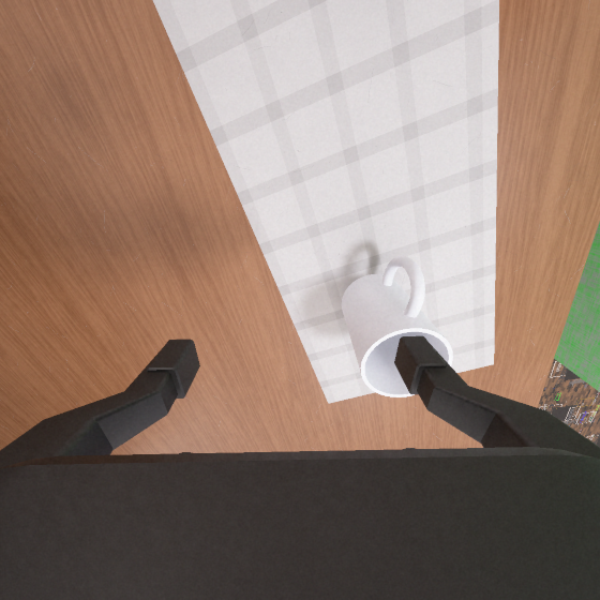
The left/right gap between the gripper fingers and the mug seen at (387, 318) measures 7.2 centimeters right.
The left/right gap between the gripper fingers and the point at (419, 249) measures 12.9 centimeters right.
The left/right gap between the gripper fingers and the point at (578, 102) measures 23.2 centimeters right.
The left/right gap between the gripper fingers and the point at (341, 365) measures 6.0 centimeters right.
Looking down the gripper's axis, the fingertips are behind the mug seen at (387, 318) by 9.1 centimeters.
